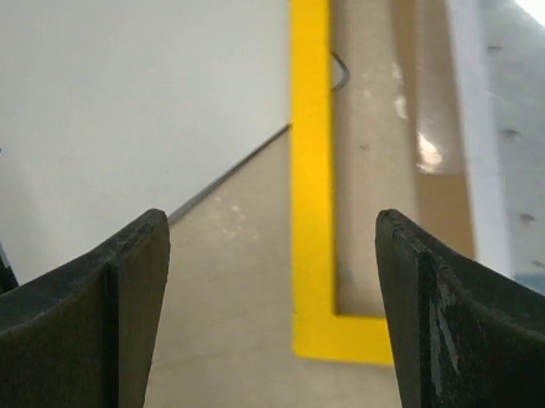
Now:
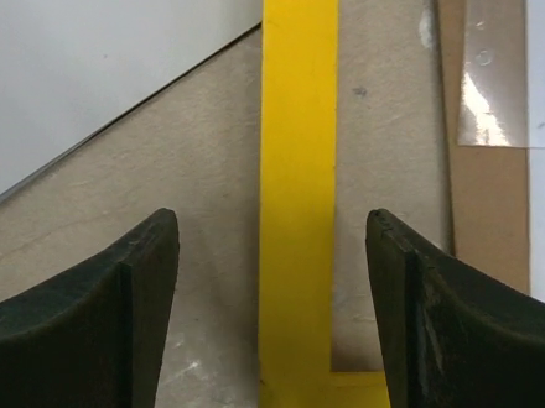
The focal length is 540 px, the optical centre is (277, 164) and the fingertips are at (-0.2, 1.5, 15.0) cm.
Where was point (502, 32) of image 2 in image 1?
[442, 102]
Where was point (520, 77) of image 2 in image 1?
[456, 128]
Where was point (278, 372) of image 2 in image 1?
[304, 307]
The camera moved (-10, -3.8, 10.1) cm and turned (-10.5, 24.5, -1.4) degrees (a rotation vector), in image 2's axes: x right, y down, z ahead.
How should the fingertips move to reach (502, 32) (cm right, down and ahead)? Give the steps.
In image 1: (442, 102)
Lens distortion: small
With the camera's turn undone = (442, 102) rotated by (10.5, -24.5, 1.4) degrees = (210, 2)
Disparity in x = 210 - 502 = -292 px
Pixels from centre = 210 - 277 = -67 px
Depth = (focal length · move right - pixels from centre · move ahead) / disparity = (540 · (-10) - (-67) · 10.1) / (-292) = (-5400 - (-676.7)) / (-292) = -4723.3 / (-292) = 16.2 cm
Right of the camera = (x - centre x) · depth / focal length = (502 - 277) · 16.2 / 540 = 6.8 cm
Down from the camera = (y - centre y) · depth / focal length = (32 - 164) · 16.2 / 540 = -4.0 cm
Offset = (right, down, depth) - fingertips = (6.8, -4.0, 16.2) - (-0.2, 1.5, 15.0) = (7.0, -5.5, 1.2) cm
Would closing now pinch that exact spot? no
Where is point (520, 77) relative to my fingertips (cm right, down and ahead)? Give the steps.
In image 1: (456, 128)
Lens distortion: small
With the camera's turn undone = (456, 128) rotated by (10.5, -24.5, 1.4) degrees = (222, 30)
Disparity in x = 222 - 520 = -298 px
Pixels from centre = 222 - 277 = -55 px
Depth = (focal length · move right - pixels from centre · move ahead) / disparity = (540 · (-10) - (-55) · 10.1) / (-298) = (-5400 - (-555.5)) / (-298) = -4844.5 / (-298) = 16.3 cm
Right of the camera = (x - centre x) · depth / focal length = (520 - 277) · 16.3 / 540 = 7.3 cm
Down from the camera = (y - centre y) · depth / focal length = (77 - 164) · 16.3 / 540 = -2.6 cm
Offset = (right, down, depth) - fingertips = (7.3, -2.6, 16.3) - (-0.2, 1.5, 15.0) = (7.5, -4.1, 1.3) cm
Would closing now pinch that exact spot? no
